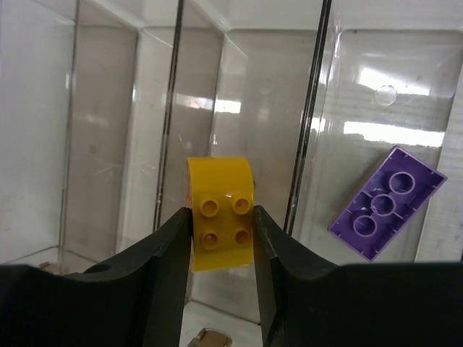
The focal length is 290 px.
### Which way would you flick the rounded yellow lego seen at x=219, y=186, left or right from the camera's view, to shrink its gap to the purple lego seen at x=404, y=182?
Right

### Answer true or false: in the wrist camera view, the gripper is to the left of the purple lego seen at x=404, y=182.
True

